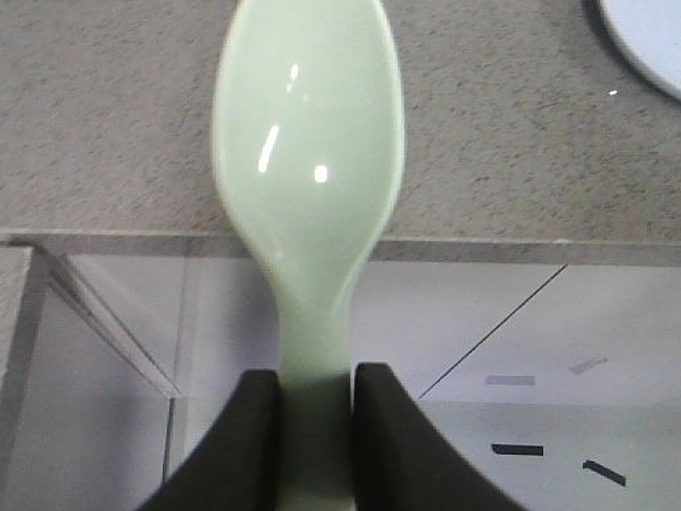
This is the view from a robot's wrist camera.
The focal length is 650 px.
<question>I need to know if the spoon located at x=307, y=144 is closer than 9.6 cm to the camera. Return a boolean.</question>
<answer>false</answer>
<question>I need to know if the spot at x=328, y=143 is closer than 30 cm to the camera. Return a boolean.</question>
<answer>true</answer>
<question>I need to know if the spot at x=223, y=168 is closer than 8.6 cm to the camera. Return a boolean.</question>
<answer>false</answer>
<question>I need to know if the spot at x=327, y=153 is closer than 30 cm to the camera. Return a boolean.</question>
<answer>true</answer>
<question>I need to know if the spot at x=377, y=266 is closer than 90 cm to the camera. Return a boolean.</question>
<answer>true</answer>
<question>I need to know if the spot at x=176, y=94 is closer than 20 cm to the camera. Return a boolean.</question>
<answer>false</answer>
